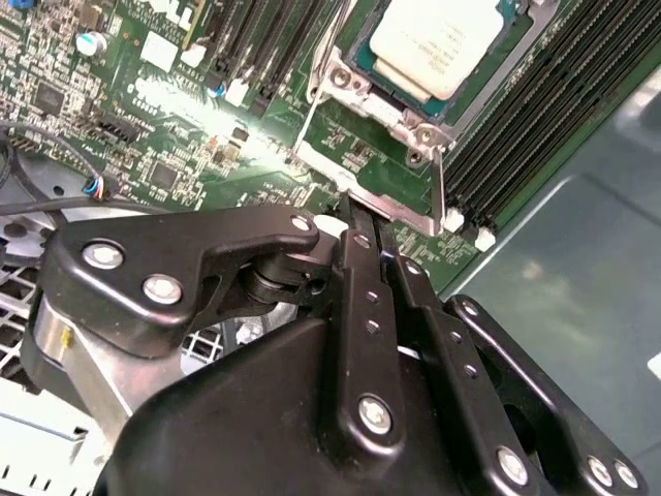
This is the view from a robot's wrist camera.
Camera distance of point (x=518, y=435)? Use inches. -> Approx. 3.8 in.
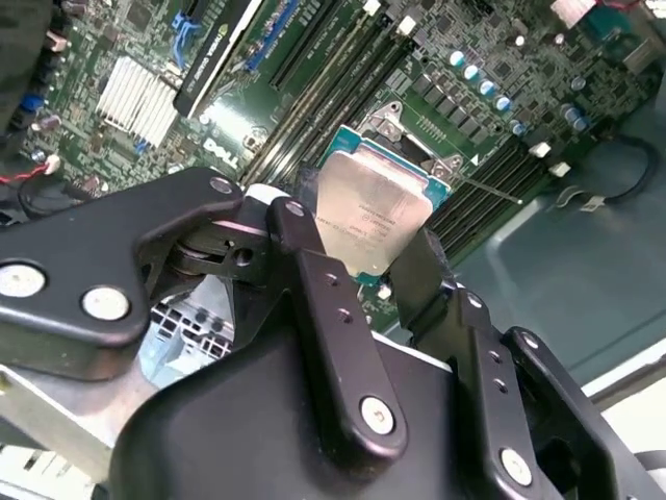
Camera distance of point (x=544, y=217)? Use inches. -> Approx. 11.0 in.
